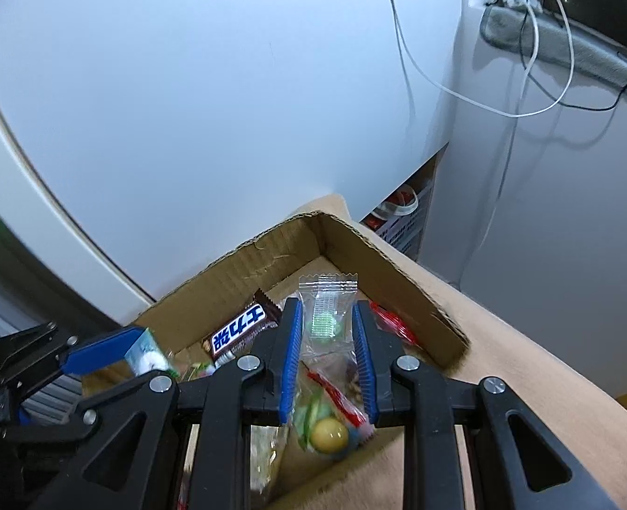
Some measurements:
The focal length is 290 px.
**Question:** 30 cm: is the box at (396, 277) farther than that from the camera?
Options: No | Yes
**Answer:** No

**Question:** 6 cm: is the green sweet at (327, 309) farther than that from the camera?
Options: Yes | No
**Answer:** Yes

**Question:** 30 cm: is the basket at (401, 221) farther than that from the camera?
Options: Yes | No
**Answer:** Yes

